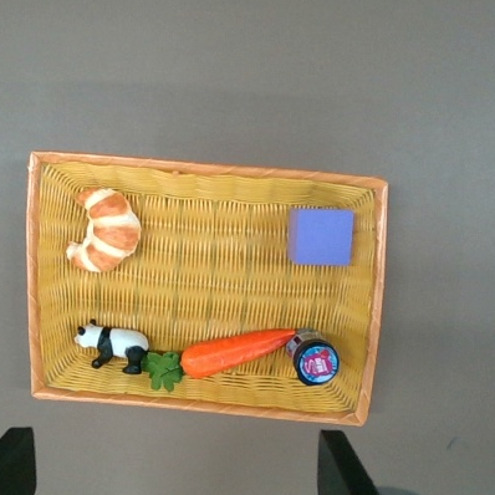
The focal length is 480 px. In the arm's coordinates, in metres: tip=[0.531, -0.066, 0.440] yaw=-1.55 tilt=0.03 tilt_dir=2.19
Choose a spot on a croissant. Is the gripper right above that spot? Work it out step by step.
Croissant: at (116, 228)
Where the gripper would land: (207, 289)
Gap right in the picture ~ -0.100 m
Gap up in the picture ~ 0.078 m
Picture right, in the arm's axes = (cos(yaw), sin(yaw)) = (cos(-1.55), sin(-1.55)) = (0.021, -1.000)
Picture up, in the arm's axes = (-sin(yaw), cos(yaw)) = (1.000, 0.021)
Move = gap right * picture right + gap up * picture up = -0.100 * (0.021, -1.000) + 0.078 * (1.000, 0.021) = (0.076, 0.102) m
Target = tip + move = (0.531, -0.066) + (0.076, 0.102) = (0.607, 0.036) m
Length of the move = sqrt(0.076**2 + 0.102**2) = 0.127 m
Lined up (within 0.02 m)? 0.127 >= 0.02, so no
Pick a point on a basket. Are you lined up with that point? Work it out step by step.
Basket: at (209, 274)
Where the gripper would land: (207, 289)
Gap right in the picture ~ 0.003 m
Gap up in the picture ~ 0.020 m
Picture right, in the arm's axes = (cos(yaw), sin(yaw)) = (cos(-1.55), sin(-1.55)) = (0.021, -1.000)
Picture up, in the arm's axes = (-sin(yaw), cos(yaw)) = (1.000, 0.021)
Move = gap right * picture right + gap up * picture up = 0.003 * (0.021, -1.000) + 0.020 * (1.000, 0.021) = (0.020, -0.003) m
Target = tip + move = (0.531, -0.066) + (0.020, -0.003) = (0.551, -0.069) m
Length of the move = sqrt(0.020**2 + (-0.003)**2) = 0.02022 m
Lined up (within 0.02 m)? 0.02022 >= 0.02, so no
